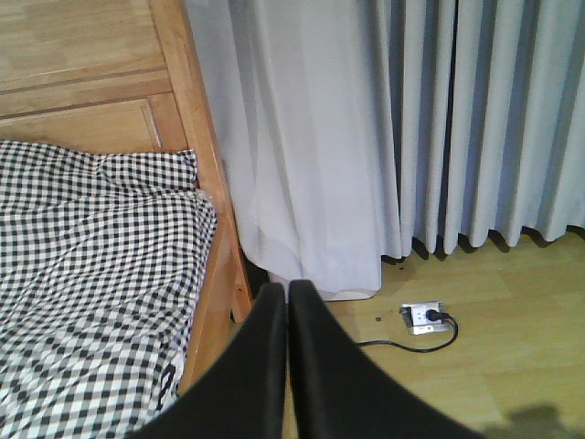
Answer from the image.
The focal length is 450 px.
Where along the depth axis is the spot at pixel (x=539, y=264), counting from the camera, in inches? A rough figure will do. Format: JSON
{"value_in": 57}
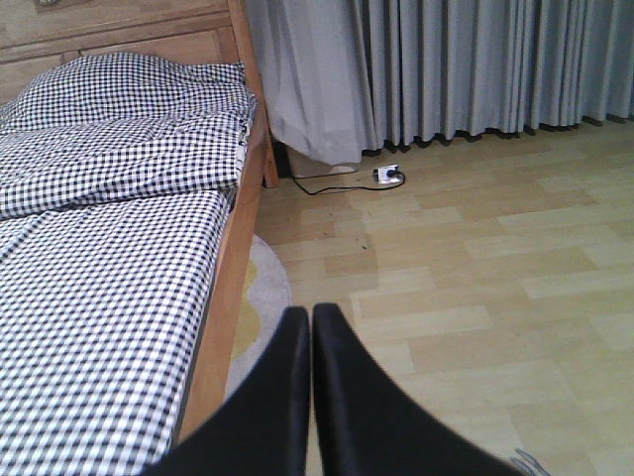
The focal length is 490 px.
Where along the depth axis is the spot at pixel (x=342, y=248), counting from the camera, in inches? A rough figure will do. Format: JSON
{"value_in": 71}
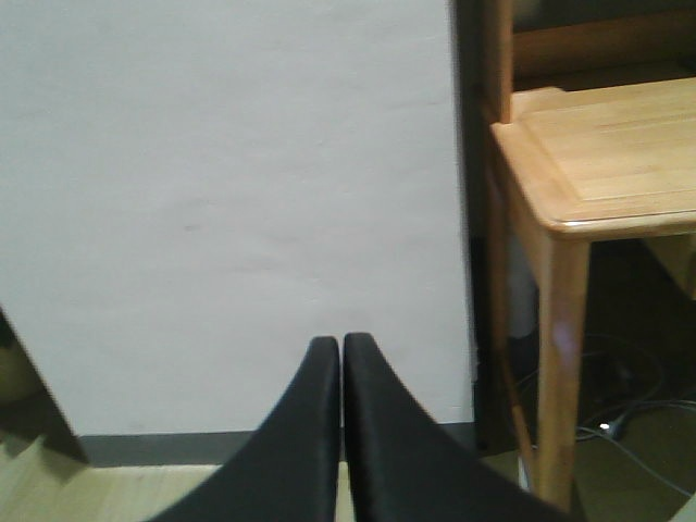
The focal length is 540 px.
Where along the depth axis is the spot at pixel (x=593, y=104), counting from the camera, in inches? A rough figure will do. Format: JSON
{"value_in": 31}
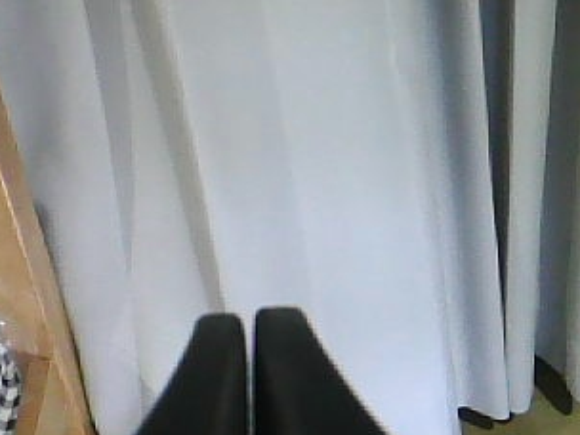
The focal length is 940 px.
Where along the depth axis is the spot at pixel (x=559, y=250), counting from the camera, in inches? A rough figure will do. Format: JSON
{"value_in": 48}
